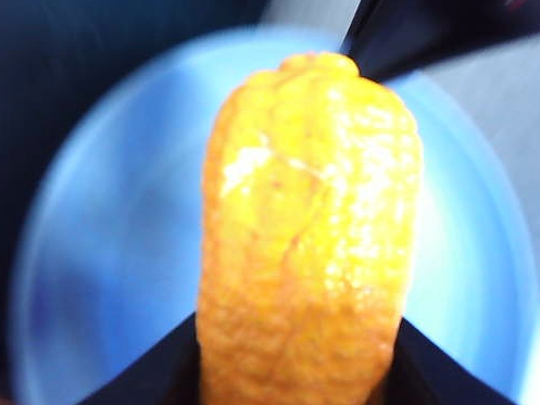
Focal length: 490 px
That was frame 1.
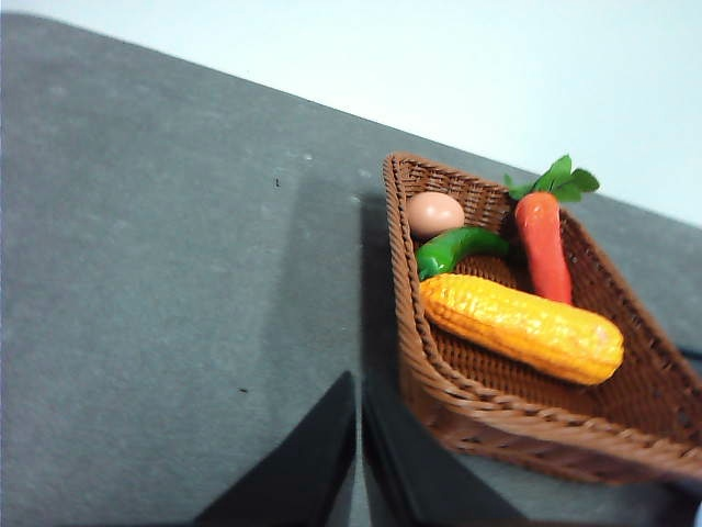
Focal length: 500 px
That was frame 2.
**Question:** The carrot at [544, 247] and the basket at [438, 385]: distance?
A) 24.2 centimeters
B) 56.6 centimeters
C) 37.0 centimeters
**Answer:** A

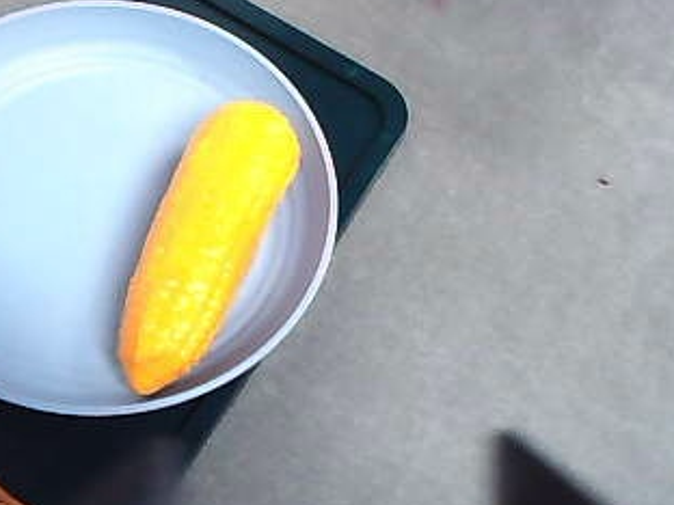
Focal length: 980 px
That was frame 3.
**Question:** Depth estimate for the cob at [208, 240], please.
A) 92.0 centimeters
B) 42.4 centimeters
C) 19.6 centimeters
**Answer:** B

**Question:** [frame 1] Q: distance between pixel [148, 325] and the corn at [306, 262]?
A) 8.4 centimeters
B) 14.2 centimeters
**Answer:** B

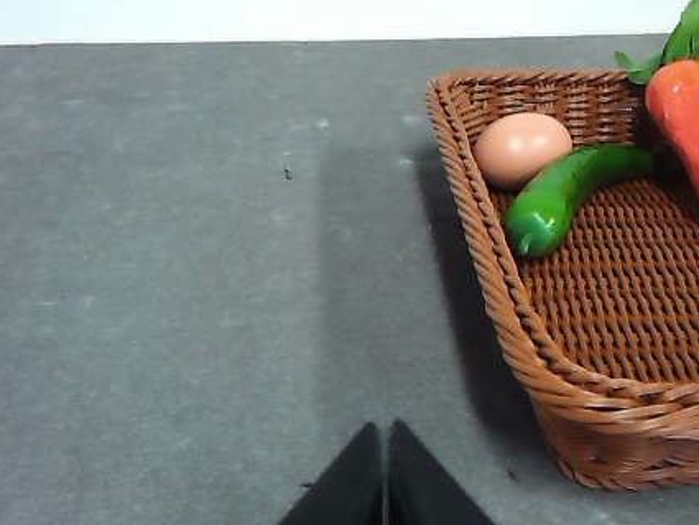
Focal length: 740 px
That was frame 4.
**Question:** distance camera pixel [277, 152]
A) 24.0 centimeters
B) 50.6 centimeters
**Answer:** B

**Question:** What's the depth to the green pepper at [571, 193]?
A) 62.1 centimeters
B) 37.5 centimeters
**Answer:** B

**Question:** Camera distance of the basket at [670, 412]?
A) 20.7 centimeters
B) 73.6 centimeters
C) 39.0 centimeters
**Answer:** A

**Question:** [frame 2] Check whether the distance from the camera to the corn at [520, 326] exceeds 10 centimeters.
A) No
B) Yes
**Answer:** B

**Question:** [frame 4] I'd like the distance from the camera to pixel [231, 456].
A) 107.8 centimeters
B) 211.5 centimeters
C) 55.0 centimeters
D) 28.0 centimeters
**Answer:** D

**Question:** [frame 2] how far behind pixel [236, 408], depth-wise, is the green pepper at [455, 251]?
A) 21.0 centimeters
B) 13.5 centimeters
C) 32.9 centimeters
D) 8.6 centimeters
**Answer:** B

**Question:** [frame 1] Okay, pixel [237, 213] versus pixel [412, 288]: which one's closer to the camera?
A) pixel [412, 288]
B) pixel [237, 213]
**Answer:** B

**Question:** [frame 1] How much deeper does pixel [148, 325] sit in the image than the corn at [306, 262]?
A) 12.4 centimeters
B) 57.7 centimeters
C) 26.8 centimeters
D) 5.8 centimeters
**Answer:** A

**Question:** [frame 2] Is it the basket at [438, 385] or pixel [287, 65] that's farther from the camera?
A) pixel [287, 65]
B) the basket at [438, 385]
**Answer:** A

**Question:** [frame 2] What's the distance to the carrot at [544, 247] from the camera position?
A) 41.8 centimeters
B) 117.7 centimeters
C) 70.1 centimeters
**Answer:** A

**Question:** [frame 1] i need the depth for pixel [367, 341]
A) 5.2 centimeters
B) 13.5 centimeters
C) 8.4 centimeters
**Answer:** C

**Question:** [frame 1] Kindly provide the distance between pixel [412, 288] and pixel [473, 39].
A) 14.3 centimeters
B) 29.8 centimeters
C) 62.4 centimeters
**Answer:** A

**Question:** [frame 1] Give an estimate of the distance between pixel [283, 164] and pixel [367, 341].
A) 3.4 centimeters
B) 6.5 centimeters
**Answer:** A

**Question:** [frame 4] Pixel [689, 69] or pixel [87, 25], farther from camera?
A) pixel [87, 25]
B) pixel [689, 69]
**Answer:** A

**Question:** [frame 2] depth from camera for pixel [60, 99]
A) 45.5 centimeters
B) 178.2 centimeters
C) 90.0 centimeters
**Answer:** A

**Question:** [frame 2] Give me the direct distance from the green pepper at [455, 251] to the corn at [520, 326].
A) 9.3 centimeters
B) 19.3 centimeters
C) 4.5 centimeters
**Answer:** A

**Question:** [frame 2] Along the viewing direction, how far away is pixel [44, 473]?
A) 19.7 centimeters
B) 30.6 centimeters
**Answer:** A

